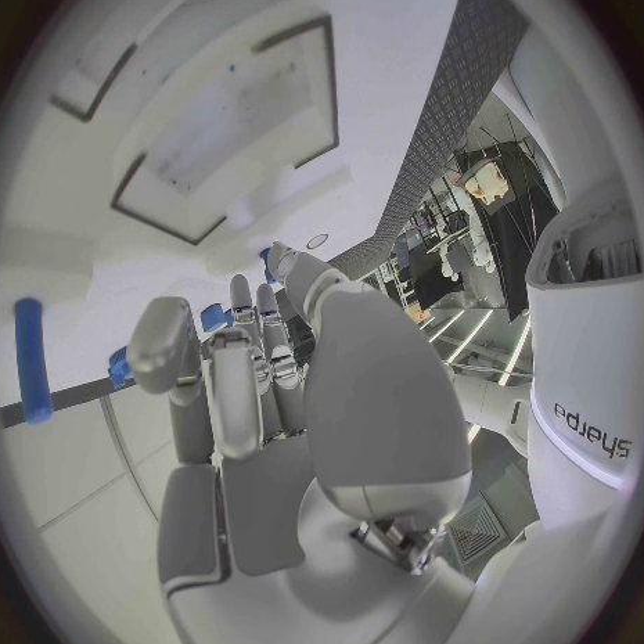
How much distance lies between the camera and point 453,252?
1.687 meters

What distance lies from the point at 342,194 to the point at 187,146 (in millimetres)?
104

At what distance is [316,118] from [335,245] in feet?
0.527

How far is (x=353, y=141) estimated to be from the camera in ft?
0.269

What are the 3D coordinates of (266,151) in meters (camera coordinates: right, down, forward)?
(-0.021, -0.051, 0.057)

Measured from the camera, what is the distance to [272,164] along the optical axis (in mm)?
64

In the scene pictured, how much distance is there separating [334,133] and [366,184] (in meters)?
0.075

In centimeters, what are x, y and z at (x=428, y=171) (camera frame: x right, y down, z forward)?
(10.9, -12.2, 14.8)

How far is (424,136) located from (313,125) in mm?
98

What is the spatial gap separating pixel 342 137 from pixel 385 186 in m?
0.083

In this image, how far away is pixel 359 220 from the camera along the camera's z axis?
18.4 centimetres

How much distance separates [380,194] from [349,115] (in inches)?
3.84

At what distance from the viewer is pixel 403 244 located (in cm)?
164.2

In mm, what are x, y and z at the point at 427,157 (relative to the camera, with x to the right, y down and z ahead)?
(92, -114, 123)

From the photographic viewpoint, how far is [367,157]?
0.321 feet

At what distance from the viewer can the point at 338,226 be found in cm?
16.9

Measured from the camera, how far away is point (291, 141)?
59mm

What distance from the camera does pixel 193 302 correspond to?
0.140m
